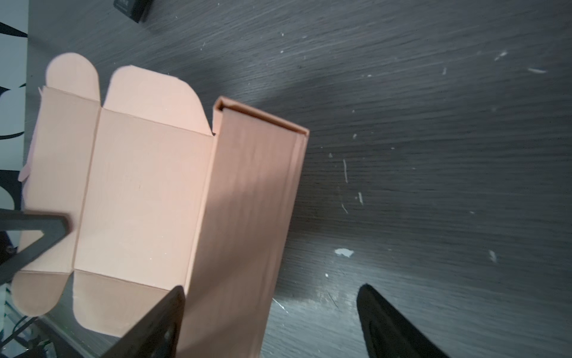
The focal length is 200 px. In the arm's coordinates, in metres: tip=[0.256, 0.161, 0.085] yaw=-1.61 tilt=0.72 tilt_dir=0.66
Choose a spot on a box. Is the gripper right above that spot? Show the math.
Box: pixel (175, 198)
Where the gripper would land: (271, 295)
Error right in the image ≈ -0.111 m
Error up in the image ≈ 0.042 m
Image right, in the arm's axes = (cos(yaw), sin(yaw)) = (cos(-1.61), sin(-1.61)) = (-0.039, -0.999)
Image up, in the arm's axes = (-sin(yaw), cos(yaw)) = (0.999, -0.039)
Move = error right × image right + error up × image up = -0.111 × (-0.039, -0.999) + 0.042 × (0.999, -0.039) = (0.046, 0.109) m
Target = tip + move = (0.256, 0.161) + (0.046, 0.109) = (0.302, 0.270) m
Distance to move = √(0.046² + 0.109²) = 0.118 m
Lined up (within 0.02 m)? 0.118 ≥ 0.02, so no
